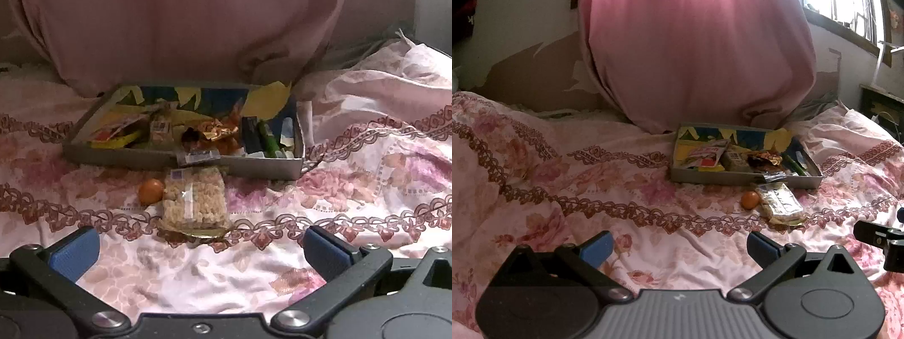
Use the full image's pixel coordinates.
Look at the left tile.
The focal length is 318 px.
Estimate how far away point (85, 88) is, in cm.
66.9
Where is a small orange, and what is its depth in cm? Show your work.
Location: (151, 191)
Edges: (150, 178), (150, 205)
Size in pixels = 205 - 178 = 27 px
Physical size: about 3.4 cm
Distance = focal length * physical size / size in pixels = 318 * 3.4 / 27 = 40.0 cm
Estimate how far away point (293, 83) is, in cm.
77.8
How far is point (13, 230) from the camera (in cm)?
32.7
